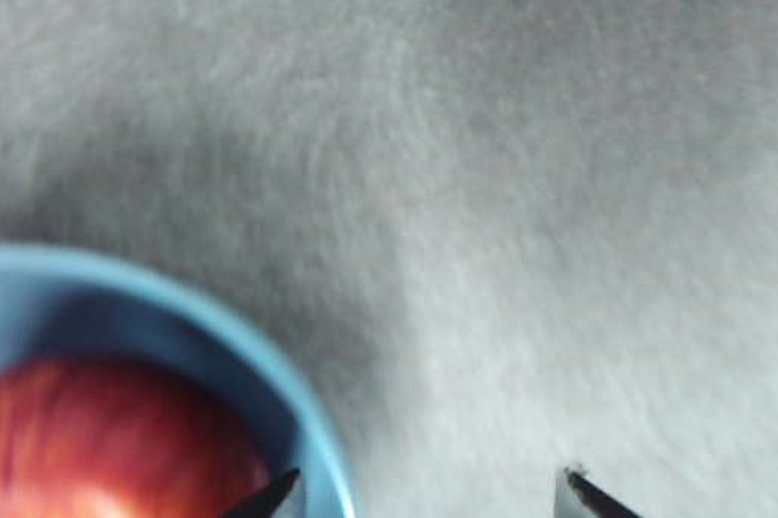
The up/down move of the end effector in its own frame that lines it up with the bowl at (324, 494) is 0.5 in down.
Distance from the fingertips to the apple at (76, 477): 2.6 in.
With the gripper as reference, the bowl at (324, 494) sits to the left.
